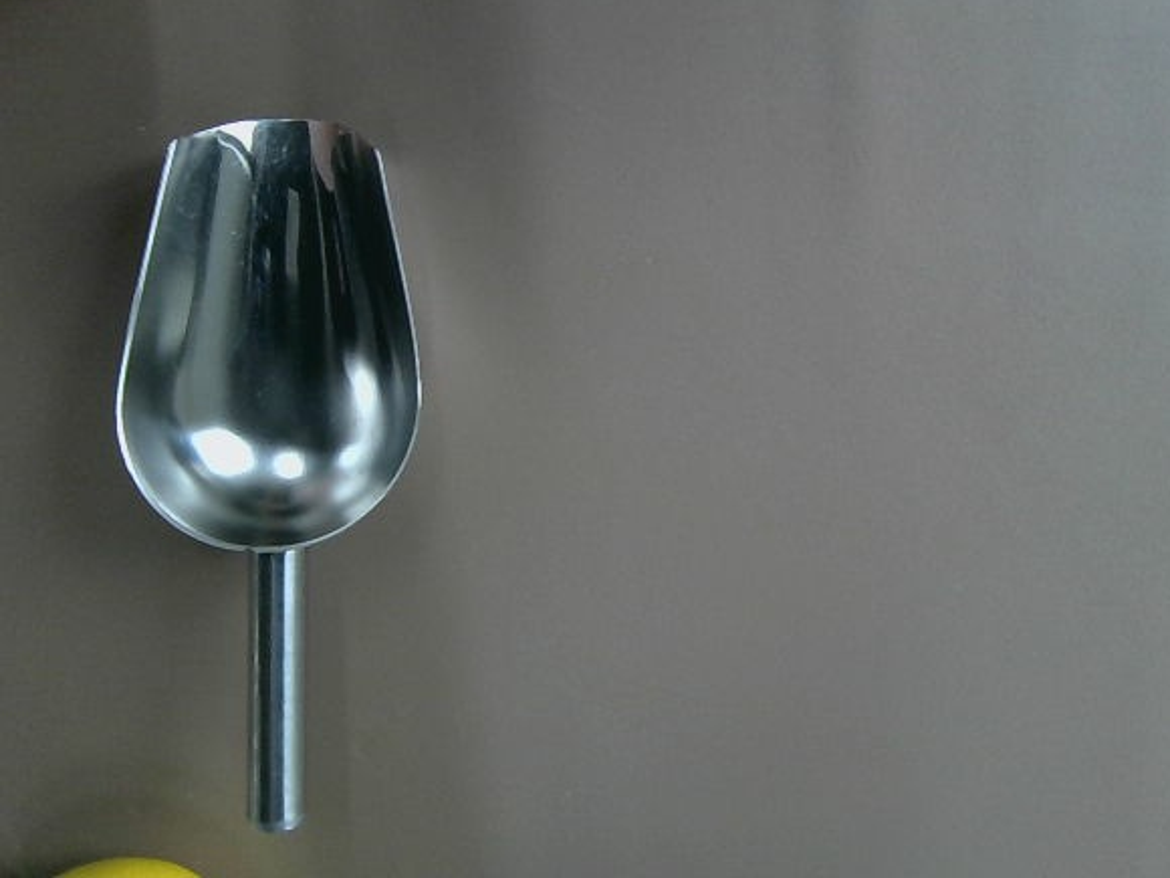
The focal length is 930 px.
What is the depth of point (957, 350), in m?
0.371
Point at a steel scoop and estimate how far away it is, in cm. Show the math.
Location: (269, 384)
Endpoints: (119, 444), (385, 493)
Size in the image = √((385 − 119)² + (493 − 444)²) = 270 px
Physical size ≈ 8.6 cm
Depth = focal length × physical size / size in the image = 930 × 8.6 / 270 = 29.6 cm
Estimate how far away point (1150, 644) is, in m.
0.398
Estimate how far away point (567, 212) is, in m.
0.348
